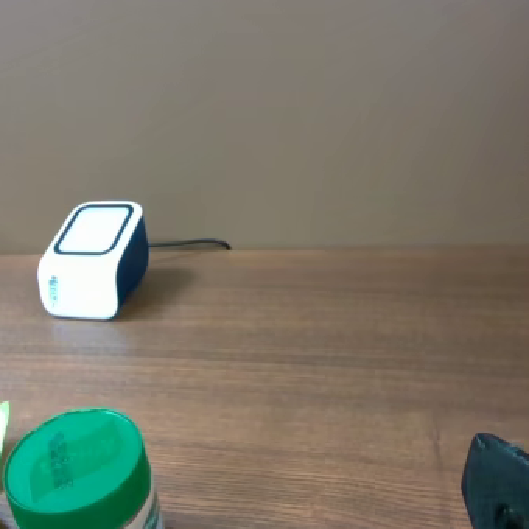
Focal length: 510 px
To point right at the jar located at (x=78, y=476), the image-frame shift for the gripper is down.
In the gripper's forward direction, the gap from the tips to the jar located at (x=78, y=476) measures 9.2 centimetres.
Relative to the end effector, the jar located at (x=78, y=476) falls on the left.
